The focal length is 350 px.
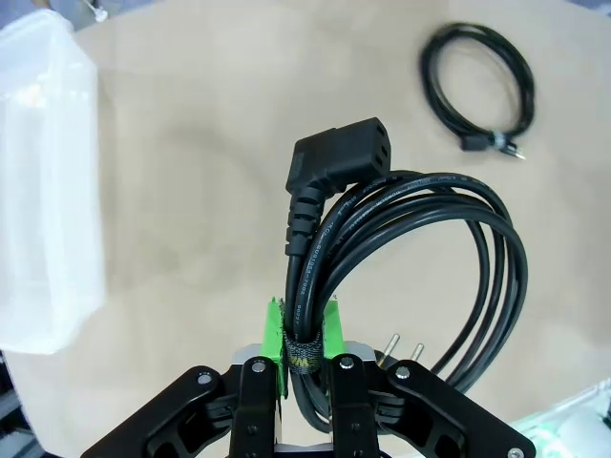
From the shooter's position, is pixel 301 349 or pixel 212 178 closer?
pixel 301 349

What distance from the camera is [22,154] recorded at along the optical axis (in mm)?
333

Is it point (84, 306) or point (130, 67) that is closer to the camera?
point (84, 306)

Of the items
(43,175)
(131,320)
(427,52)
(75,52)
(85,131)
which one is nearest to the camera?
(43,175)

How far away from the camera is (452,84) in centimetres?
34.1

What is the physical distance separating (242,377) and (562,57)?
537mm

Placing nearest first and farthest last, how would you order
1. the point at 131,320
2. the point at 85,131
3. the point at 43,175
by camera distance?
the point at 43,175 < the point at 85,131 < the point at 131,320

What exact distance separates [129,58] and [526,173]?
0.490m

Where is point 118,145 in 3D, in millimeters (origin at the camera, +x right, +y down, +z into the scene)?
(-207, -102, 342)

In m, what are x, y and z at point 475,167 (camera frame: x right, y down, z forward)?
(0.192, -0.077, 0.348)

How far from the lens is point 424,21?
0.335 metres

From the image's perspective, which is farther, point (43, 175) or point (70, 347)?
point (70, 347)

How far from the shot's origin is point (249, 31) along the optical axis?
335mm

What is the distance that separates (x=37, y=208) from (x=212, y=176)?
0.238 meters

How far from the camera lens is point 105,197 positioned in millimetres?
345

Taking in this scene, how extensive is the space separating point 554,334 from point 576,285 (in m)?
0.072

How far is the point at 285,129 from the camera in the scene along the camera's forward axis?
0.344m

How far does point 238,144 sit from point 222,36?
13.1cm

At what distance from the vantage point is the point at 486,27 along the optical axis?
32.0 centimetres

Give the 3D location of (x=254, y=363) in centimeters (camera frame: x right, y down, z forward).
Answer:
(-1.6, 4.1, 10.6)

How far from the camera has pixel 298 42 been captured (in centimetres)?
33.7

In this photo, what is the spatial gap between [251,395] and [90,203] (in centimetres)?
32.1

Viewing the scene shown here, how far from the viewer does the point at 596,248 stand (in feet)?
1.166
